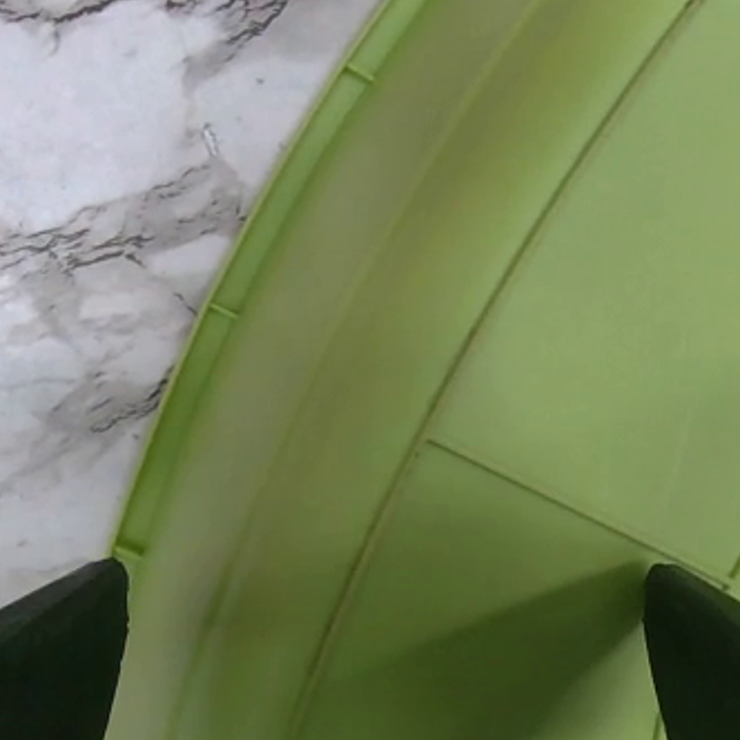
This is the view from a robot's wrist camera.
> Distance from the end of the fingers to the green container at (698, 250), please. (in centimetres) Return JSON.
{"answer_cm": 7.5}
